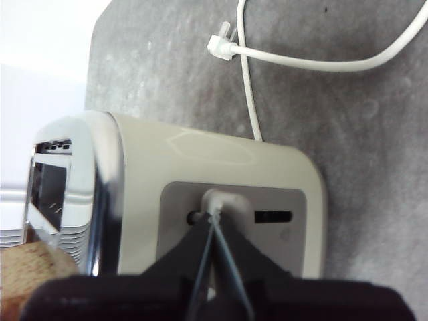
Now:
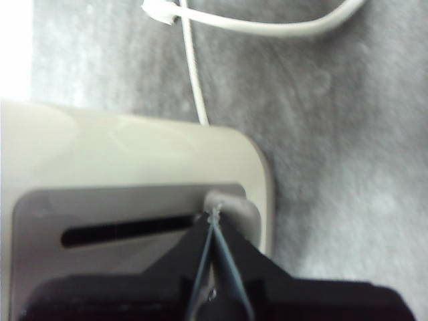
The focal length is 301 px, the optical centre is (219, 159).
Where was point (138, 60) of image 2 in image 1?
[196, 89]
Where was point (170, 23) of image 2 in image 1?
[229, 59]
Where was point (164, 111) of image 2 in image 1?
[219, 132]
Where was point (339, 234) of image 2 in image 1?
[387, 236]
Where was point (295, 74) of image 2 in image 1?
[346, 102]
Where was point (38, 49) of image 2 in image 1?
[95, 78]
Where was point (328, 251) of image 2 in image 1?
[377, 251]
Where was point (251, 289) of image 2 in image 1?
on the gripper
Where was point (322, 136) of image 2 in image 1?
[371, 153]
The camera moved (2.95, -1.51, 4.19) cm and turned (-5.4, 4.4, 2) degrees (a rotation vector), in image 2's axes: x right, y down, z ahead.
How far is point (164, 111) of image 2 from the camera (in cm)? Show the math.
In image 1: (219, 132)
Lens distortion: small
With the camera's turn undone = (219, 132) rotated by (5.4, -4.4, -2) degrees = (194, 103)
Shift in x = 194 − 164 = 30 px
Pixels from centre = 194 − 219 = -25 px
Depth = (focal length × move right − pixels from centre × move ahead) ÷ shift = (301 × 2.95 − (-25) × 4.19) ÷ 30 = (887.95 − (-104.75)) ÷ 30 = 992.7 ÷ 30 = 33.1 cm
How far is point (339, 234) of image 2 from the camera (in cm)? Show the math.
In image 1: (387, 236)
Lens distortion: small
With the camera's turn undone = (387, 236) rotated by (5.4, -4.4, -2) degrees = (357, 199)
Shift in y = 199 − 234 = -35 px
Pixels from centre = 199 − 159 = 40 px
Depth = (focal length × move down − pixels from centre × move ahead) ÷ shift = (301 × (-1.51) − 40 × 4.19) ÷ (-35) = (-454.51 − 167.6) ÷ (-35) = -622.11 ÷ (-35) = 17.8 cm
